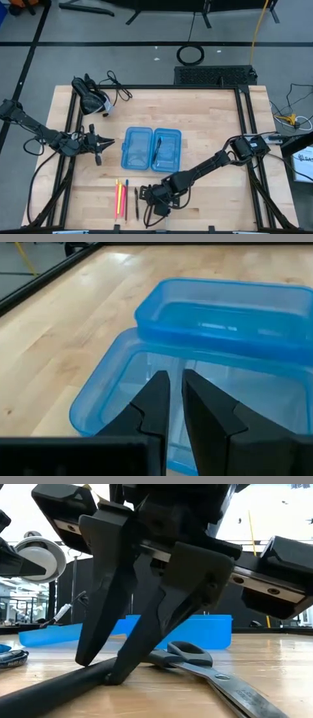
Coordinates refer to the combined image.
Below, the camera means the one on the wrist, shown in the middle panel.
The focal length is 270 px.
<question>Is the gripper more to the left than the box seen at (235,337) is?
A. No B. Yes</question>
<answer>B.</answer>
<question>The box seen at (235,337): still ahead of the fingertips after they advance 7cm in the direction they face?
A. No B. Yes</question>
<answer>B.</answer>
